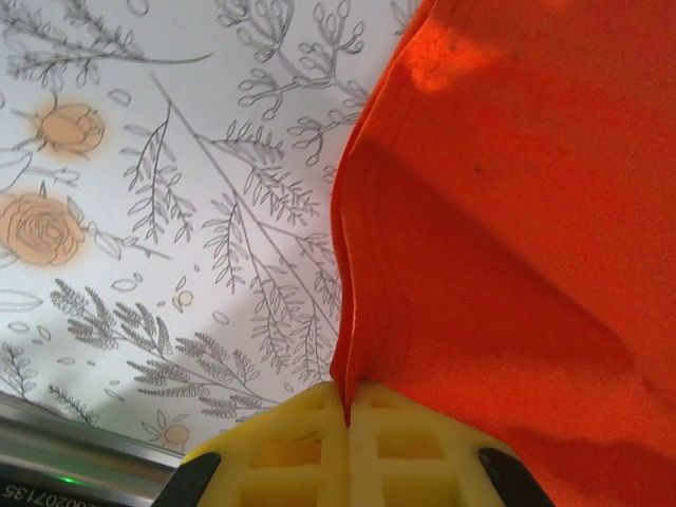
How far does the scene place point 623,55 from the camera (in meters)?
0.172

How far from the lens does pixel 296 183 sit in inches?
6.48

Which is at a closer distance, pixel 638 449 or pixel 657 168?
pixel 657 168

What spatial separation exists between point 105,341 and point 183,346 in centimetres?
3.0

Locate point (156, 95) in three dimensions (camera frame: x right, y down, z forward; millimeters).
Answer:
(-65, -56, 145)

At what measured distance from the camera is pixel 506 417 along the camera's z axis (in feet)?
0.655

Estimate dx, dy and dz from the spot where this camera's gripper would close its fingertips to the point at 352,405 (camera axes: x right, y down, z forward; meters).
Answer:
(0.000, -0.005, -0.015)

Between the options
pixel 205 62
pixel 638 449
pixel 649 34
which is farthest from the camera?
pixel 638 449

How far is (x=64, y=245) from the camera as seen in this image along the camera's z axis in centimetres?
15.3

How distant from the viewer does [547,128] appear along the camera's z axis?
175 mm

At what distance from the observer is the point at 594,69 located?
172 millimetres

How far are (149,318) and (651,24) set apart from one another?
0.242 m

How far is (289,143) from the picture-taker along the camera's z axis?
0.159 metres

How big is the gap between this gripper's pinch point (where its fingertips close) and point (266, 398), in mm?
108

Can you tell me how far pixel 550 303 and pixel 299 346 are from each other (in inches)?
4.71

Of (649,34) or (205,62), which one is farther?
(649,34)

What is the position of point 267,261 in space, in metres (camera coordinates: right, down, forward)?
(-0.031, 0.003, 0.171)

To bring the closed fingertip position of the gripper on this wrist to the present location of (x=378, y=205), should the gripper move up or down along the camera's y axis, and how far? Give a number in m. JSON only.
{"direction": "up", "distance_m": 0.054}

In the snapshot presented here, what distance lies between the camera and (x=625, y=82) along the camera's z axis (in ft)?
0.575

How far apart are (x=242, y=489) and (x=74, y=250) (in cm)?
13.4

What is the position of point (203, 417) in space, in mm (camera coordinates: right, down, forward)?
(-63, 74, 186)

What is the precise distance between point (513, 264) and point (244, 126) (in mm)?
130

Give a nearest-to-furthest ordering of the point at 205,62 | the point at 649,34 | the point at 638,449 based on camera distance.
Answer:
the point at 205,62
the point at 649,34
the point at 638,449

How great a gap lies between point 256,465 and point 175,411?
13.5 centimetres

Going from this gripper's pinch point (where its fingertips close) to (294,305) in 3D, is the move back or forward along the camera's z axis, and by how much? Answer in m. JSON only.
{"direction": "forward", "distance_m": 0.086}

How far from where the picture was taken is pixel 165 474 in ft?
0.621

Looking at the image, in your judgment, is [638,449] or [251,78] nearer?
[251,78]
